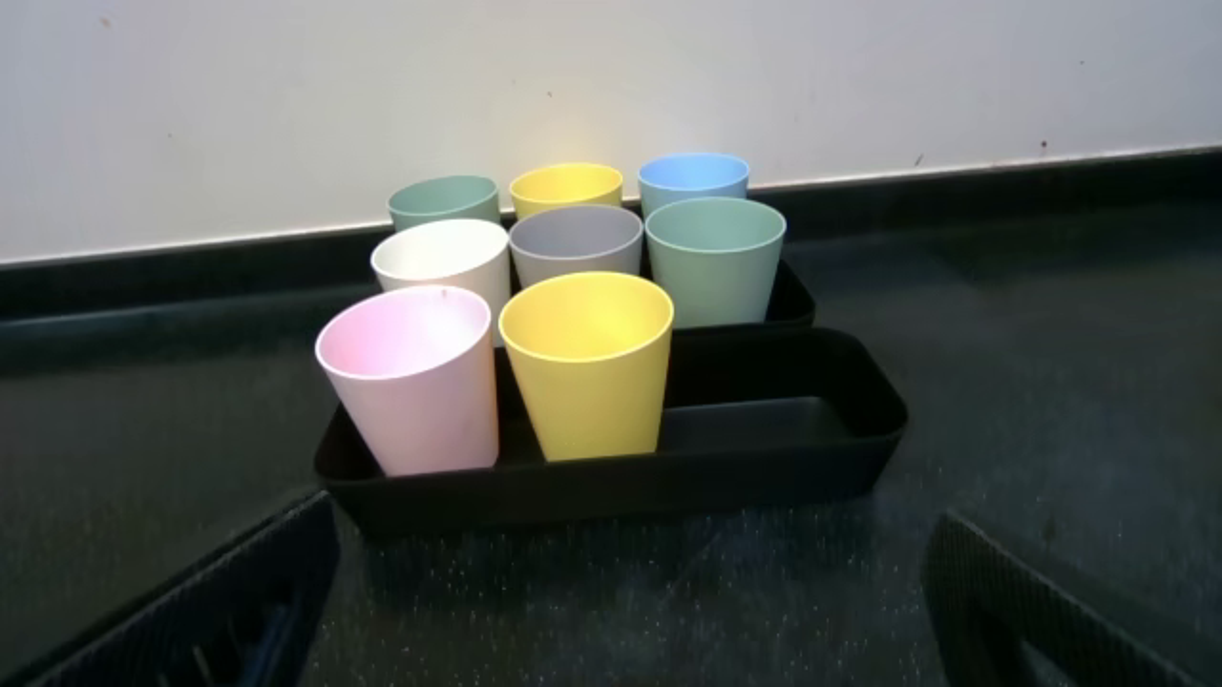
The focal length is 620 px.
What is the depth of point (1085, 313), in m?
0.390
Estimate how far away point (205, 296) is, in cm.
48.8
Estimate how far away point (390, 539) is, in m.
0.285
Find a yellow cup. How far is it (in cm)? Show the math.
Pixel: (587, 363)
Endpoints: (514, 370), (670, 359)
Span in pixels = √((670 − 514)² + (370 − 359)²) = 156 px
Physical span ≈ 6.6 cm
Distance = focal length × physical span ÷ span in pixels = 620 × 6.6 ÷ 156 = 26.2 cm
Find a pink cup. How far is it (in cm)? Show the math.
Pixel: (411, 384)
Endpoints: (334, 388), (494, 373)
Span in pixels = √((494 − 334)² + (388 − 373)²) = 161 px
Physical span ≈ 6.7 cm
Distance = focal length × physical span ÷ span in pixels = 620 × 6.7 ÷ 161 = 25.8 cm
